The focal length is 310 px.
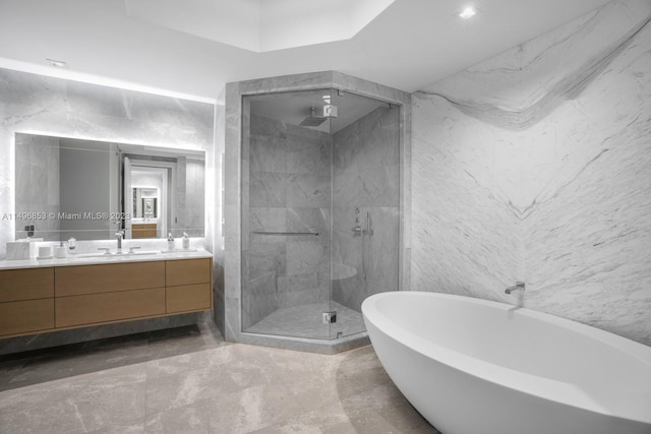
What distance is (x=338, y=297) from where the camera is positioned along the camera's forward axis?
2926mm

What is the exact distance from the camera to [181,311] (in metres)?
2.70

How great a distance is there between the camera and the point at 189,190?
327cm

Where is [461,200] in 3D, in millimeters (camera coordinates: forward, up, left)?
(2525, 134, -1121)

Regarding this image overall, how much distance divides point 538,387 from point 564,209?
123cm

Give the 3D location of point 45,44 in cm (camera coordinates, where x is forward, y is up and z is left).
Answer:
(217, 123, 199)

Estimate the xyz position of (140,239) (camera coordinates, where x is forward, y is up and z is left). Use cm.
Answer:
(306, -22, 185)

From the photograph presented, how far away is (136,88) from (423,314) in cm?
331

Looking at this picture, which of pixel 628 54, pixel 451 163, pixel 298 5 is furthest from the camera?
pixel 451 163

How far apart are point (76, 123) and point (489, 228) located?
3653mm

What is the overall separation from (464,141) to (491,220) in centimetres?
67

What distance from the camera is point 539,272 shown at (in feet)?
6.59

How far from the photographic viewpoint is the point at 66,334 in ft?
8.90

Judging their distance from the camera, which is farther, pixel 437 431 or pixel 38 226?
pixel 38 226

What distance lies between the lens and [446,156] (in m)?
2.65

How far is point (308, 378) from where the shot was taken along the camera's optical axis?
2156 millimetres

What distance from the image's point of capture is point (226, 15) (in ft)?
7.10

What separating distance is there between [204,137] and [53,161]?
1.31 m

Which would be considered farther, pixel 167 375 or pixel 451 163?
pixel 451 163

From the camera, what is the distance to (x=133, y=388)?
2039 mm

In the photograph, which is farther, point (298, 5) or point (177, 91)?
point (177, 91)

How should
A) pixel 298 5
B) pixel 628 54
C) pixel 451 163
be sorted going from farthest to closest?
1. pixel 451 163
2. pixel 298 5
3. pixel 628 54

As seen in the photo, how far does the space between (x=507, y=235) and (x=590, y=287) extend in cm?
56
